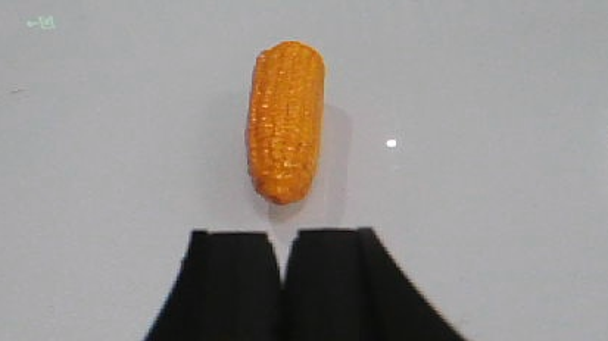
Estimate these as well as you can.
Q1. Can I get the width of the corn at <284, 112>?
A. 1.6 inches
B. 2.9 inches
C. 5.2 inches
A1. A

